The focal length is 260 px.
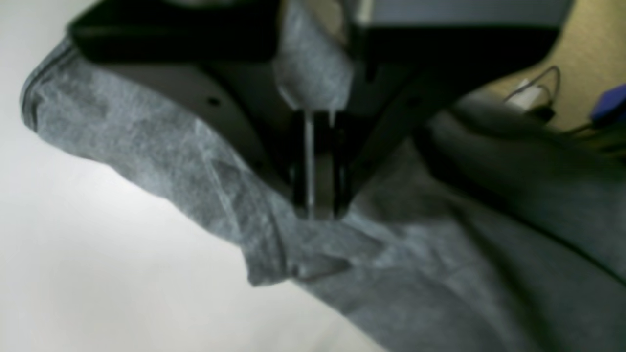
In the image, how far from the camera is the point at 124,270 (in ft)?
0.605

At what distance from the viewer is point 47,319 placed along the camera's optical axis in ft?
0.628

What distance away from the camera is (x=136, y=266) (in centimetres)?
18.3

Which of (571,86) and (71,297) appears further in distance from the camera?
(571,86)

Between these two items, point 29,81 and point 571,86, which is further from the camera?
point 571,86

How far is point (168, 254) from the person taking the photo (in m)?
0.181

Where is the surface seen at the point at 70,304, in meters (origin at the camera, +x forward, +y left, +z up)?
(0.189, 0.175, -0.092)

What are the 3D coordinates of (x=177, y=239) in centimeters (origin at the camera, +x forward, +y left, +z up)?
(18.1, 9.2, -4.3)

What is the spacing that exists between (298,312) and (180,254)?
0.088 m

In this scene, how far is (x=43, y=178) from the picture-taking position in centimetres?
20.1

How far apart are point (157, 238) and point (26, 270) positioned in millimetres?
118

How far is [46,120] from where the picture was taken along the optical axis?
0.163 m

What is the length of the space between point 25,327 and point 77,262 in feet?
0.264

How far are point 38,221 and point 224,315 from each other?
6.44 inches

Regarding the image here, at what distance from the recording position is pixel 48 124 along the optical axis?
16.3 cm

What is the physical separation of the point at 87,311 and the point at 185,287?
0.078m

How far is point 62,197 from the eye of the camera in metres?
0.197

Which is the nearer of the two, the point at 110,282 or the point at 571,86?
the point at 110,282

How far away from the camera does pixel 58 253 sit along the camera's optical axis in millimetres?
193

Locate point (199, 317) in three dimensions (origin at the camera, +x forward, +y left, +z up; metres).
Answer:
(0.174, 0.074, -0.092)

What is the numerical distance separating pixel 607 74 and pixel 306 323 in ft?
4.145
